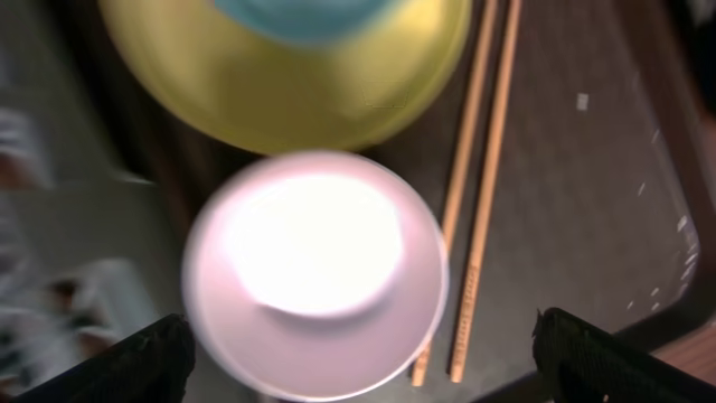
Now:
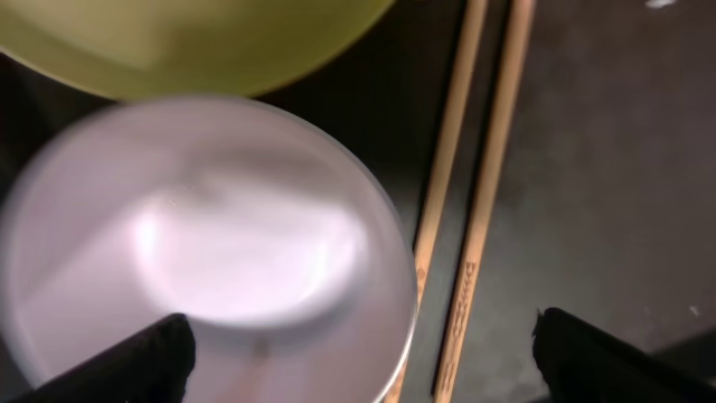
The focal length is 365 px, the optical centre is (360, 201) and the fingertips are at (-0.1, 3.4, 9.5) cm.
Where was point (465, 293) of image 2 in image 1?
[471, 289]
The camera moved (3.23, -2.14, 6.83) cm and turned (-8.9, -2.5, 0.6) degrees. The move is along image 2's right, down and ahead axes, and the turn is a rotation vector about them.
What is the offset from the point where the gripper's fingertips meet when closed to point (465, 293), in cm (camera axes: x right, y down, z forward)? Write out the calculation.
In image 1: (471, 289)
Lens distortion: small
With the camera's turn undone = (471, 289) rotated by (8.9, 2.5, -0.6) degrees = (486, 230)
Shift in y = 230 − 293 = -63 px
Pixels from centre = 230 − 201 = 29 px
Depth = (focal length × move down − pixels from centre × move ahead) ÷ shift = (365 × (-2.14) − 29 × 6.83) ÷ (-63) = (-781.1 − 198.07) ÷ (-63) = -979.17 ÷ (-63) = 15.5 cm
Right of the camera = (x − centre x) × depth ÷ focal length = (465 − 360) × 15.5 ÷ 365 = 4.5 cm
Down from the camera = (y − centre y) × depth ÷ focal length = (293 − 201) × 15.5 ÷ 365 = 3.9 cm
From the fingertips = (right, down, depth) − fingertips = (4.5, 3.9, 15.5) − (-0.1, 3.4, 9.5) = (4.6, 0.5, 6.0) cm
Between the fingers? no
